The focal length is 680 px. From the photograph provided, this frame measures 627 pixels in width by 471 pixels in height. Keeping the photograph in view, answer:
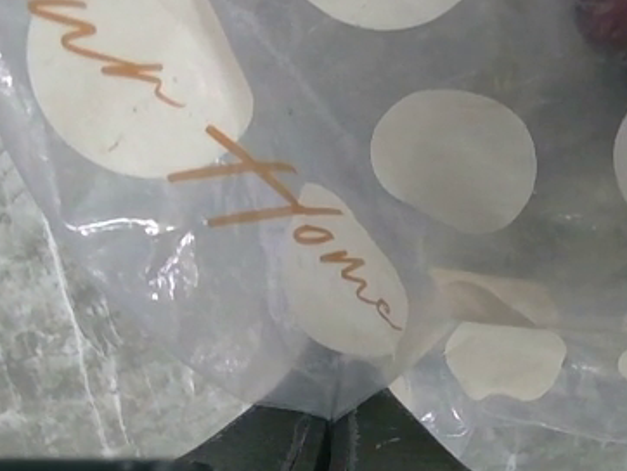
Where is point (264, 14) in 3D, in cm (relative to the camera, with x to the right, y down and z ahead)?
(-1.2, -5.6, 17.7)

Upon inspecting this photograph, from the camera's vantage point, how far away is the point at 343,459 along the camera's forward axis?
80 millimetres

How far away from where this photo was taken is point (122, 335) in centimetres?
21.6

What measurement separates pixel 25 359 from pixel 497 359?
15.3 centimetres

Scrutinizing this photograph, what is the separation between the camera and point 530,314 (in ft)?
0.671

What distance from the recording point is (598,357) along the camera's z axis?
21.3 cm

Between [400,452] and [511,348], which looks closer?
[400,452]

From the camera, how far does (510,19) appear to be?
17.0 centimetres

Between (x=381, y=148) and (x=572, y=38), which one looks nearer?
(x=572, y=38)

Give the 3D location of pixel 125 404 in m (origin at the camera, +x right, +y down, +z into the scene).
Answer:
(-0.062, 0.057, 0.230)

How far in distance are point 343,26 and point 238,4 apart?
27 mm

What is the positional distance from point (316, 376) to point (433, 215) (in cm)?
9.4

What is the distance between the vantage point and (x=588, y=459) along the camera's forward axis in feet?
0.713

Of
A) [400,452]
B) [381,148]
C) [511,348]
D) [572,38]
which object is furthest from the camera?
[511,348]

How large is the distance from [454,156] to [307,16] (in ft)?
0.178

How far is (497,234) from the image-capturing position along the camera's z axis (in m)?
0.197

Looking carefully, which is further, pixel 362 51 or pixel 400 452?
pixel 362 51

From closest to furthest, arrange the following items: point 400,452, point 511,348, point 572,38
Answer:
point 400,452, point 572,38, point 511,348

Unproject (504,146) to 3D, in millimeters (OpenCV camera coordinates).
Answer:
(53, -25, 186)

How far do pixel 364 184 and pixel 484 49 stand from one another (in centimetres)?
4.8

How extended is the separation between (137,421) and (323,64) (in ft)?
0.442

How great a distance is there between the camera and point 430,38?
0.575 feet

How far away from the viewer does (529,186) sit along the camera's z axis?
0.623 ft
